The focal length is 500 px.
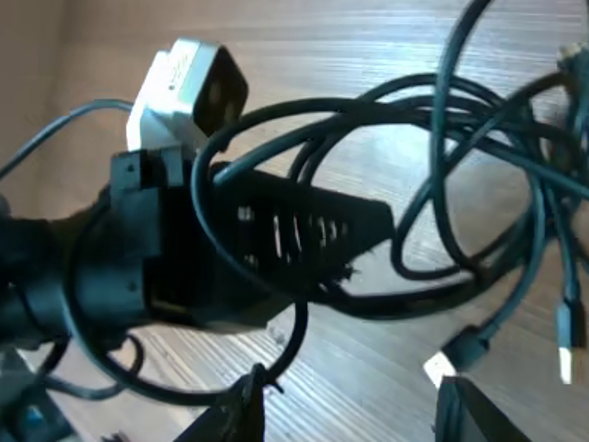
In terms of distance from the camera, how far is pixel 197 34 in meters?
0.559

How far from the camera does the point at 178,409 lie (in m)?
0.554

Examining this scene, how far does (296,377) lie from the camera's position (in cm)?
42.5

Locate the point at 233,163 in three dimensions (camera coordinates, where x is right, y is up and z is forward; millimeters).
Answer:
(-24, 23, 202)

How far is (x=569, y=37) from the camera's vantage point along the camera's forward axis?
0.278 meters

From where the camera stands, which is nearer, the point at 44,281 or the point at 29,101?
the point at 44,281

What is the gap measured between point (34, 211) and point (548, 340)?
2.689ft

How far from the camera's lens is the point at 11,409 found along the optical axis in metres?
2.099

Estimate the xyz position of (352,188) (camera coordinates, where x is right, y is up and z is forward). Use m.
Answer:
(0.047, 0.026, 0.391)

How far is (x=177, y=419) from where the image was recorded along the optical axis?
1.790 ft

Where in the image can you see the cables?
[544, 235]

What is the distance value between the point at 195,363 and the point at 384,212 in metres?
0.376

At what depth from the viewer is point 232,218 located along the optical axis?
8.16 inches

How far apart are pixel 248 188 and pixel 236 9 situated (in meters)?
0.362

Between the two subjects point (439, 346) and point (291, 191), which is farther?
point (439, 346)

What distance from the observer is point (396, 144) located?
1.193 ft

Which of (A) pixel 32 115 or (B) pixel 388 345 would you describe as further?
(A) pixel 32 115

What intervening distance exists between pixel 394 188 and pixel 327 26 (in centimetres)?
16.0
